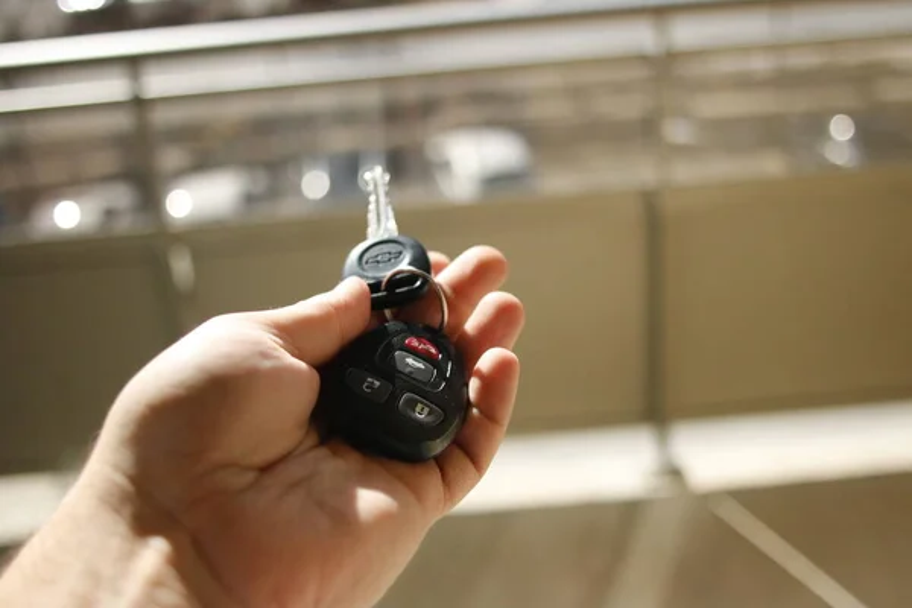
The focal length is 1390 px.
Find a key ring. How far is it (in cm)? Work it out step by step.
Position in the image: (429, 280)
Edges: (389, 272), (449, 312)
Size in the image = √((449 - 389)² + (312 - 272)²) = 72 px
Actual size ≈ 2.5 cm
Distance from the camera = focal length × actual size / size in the image = 1390 × 2.5 / 72 = 48.3 cm
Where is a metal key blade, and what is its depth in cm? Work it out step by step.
Position in the image: (379, 204)
Edges: (374, 167), (383, 237)
Size in the image = √((383 - 374)² + (237 - 167)²) = 71 px
Actual size ≈ 2.8 cm
Distance from the camera = focal length × actual size / size in the image = 1390 × 2.8 / 71 = 54.8 cm
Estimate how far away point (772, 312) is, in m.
0.699
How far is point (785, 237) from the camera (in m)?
0.688
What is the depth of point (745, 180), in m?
0.678
